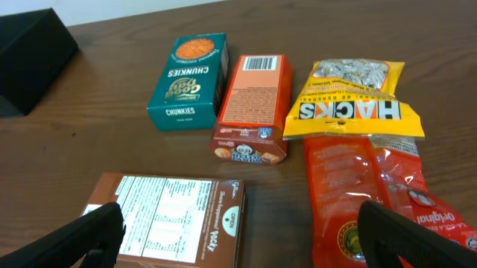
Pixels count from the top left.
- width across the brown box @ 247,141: 7 cm.
